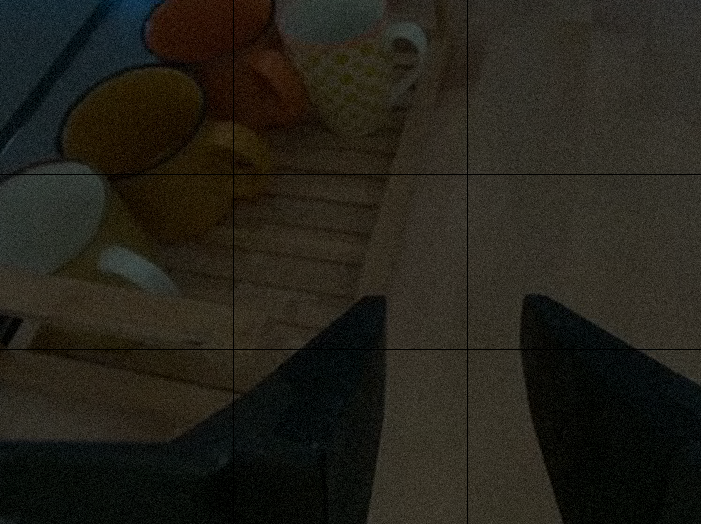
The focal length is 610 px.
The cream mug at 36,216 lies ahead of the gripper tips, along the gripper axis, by 25.0 cm.
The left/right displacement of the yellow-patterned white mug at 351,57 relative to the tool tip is 4.4 cm to the left.
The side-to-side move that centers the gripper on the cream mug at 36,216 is 23.2 cm to the left.
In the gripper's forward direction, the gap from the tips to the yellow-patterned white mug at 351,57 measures 36.7 cm.
